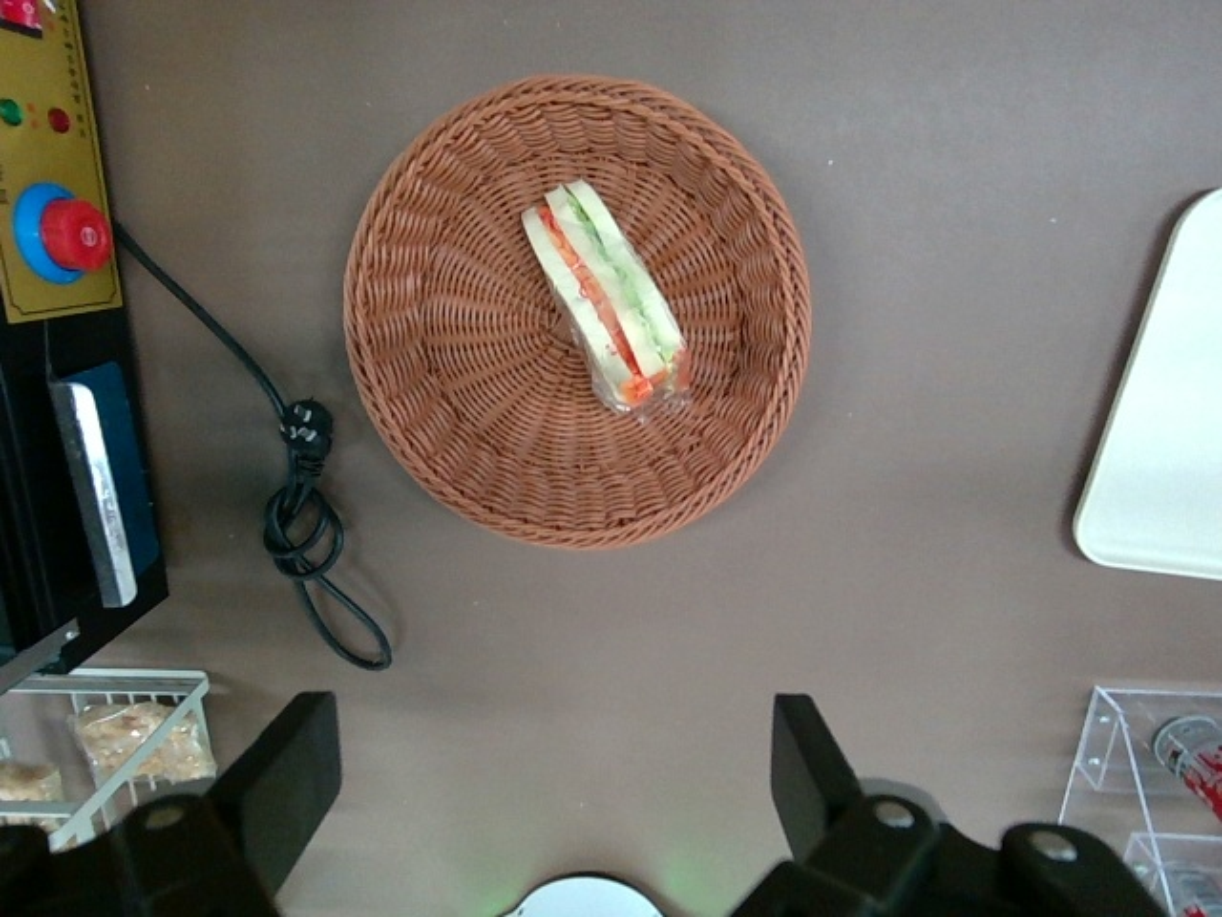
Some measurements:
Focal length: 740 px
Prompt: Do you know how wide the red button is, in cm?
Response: about 4.0 cm

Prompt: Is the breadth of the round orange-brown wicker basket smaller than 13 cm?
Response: nope

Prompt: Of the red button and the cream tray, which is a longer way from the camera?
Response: the cream tray

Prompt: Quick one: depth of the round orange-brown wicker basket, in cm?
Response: about 52.2 cm

